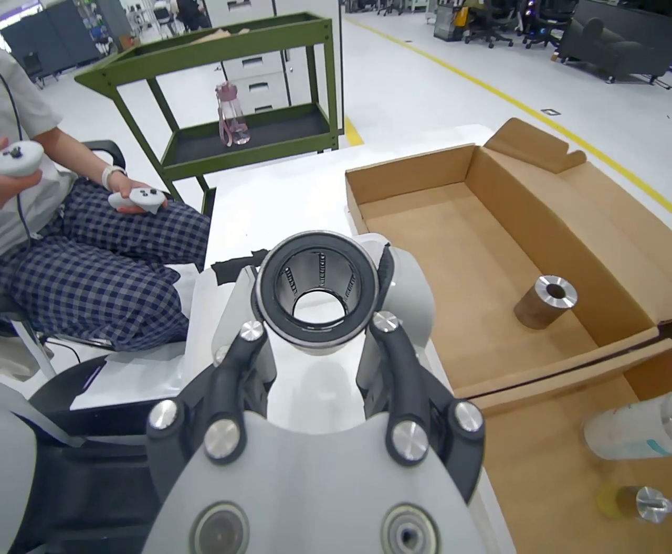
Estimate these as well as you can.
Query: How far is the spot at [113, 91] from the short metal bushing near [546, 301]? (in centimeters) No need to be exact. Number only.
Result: 105
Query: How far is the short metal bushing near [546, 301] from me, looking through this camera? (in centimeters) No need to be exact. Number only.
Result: 23
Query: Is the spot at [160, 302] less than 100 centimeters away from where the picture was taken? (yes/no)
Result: yes
